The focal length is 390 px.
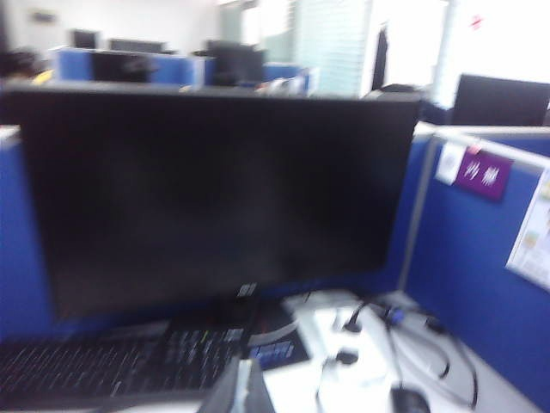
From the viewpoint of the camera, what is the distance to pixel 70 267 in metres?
0.572

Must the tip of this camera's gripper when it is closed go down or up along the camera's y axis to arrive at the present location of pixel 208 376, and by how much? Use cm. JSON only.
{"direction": "down", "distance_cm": 24.5}

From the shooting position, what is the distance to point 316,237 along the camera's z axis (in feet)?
2.367

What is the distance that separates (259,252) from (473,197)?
1.643ft

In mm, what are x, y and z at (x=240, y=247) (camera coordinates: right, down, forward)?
(-72, 68, 667)

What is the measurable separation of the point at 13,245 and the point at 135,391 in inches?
12.46

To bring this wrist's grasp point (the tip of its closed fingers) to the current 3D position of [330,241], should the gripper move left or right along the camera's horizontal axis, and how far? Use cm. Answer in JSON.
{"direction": "right", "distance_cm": 10.0}

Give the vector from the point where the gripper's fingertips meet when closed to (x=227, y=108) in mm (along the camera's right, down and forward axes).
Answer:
(-69, -177, 457)

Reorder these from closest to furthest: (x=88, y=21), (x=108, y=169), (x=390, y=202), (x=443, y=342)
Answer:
(x=108, y=169) → (x=390, y=202) → (x=443, y=342) → (x=88, y=21)

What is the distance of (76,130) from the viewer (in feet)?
1.618

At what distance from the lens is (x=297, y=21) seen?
12.874ft

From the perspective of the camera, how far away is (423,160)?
38.00 inches

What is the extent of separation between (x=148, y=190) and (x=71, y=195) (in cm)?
9.7

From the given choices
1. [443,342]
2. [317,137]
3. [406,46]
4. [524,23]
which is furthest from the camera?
[406,46]

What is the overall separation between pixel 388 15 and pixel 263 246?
9.294 ft

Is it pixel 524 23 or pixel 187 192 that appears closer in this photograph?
pixel 187 192

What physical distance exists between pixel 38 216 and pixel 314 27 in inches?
141.53

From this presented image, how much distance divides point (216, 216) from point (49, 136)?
0.823 feet

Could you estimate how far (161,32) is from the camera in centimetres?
443.5

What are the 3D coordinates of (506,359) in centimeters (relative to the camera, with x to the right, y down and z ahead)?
(47.0, 31.8, 82.1)

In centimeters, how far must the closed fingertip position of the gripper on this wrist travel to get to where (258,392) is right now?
1.3

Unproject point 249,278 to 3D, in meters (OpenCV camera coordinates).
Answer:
(-0.059, 0.128, 0.706)

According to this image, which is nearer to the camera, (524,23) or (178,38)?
(524,23)

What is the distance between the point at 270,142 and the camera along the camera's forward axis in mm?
599

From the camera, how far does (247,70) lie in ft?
8.435

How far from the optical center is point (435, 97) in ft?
8.664

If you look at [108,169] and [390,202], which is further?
[390,202]
